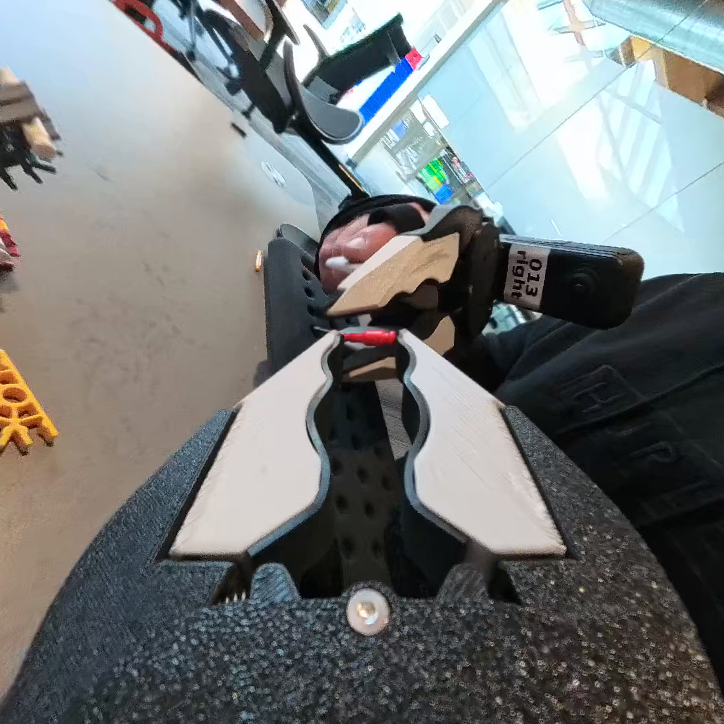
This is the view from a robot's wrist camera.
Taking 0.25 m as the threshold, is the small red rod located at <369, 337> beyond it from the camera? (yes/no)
No
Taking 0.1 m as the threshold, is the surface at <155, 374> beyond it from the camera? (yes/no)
Yes
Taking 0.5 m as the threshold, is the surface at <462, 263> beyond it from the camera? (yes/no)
No
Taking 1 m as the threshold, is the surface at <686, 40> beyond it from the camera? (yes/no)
Yes
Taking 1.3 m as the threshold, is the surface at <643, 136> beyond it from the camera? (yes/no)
Yes
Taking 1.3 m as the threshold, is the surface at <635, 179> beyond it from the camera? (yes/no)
Yes
